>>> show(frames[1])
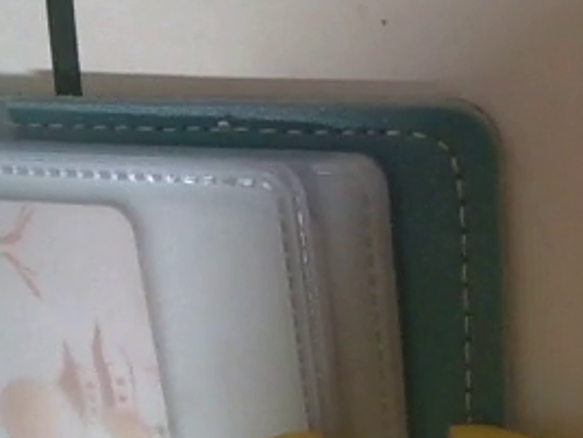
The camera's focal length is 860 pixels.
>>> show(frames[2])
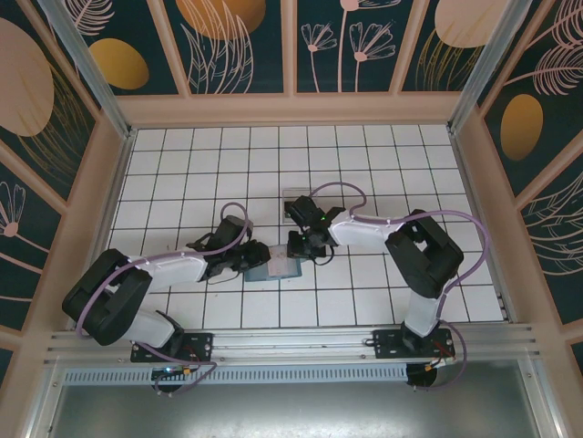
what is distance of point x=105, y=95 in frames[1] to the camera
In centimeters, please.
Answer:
10.1
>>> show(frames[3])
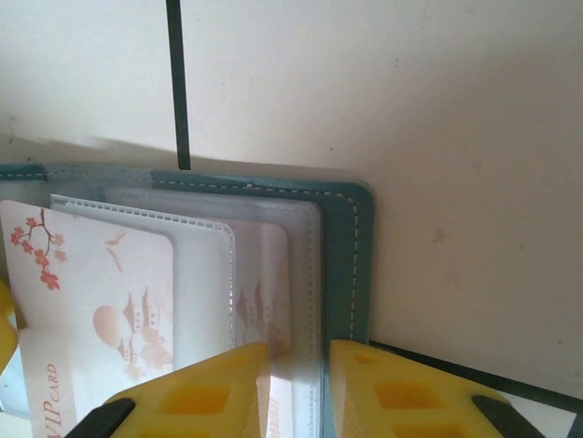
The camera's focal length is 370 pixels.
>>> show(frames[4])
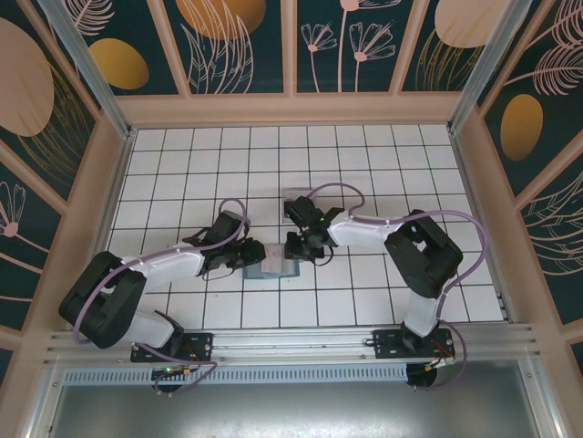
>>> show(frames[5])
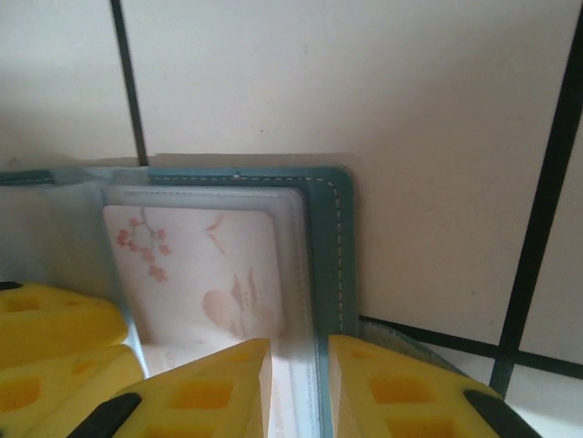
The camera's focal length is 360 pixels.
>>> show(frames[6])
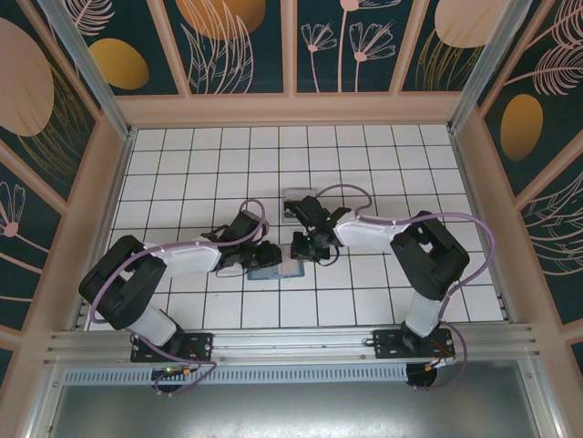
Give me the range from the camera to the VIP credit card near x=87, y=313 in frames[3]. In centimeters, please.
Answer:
11.0
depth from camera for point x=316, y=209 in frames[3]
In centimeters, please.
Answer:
8.3
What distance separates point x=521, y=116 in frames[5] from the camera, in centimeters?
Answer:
6.5
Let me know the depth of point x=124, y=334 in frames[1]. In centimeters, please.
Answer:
9.9
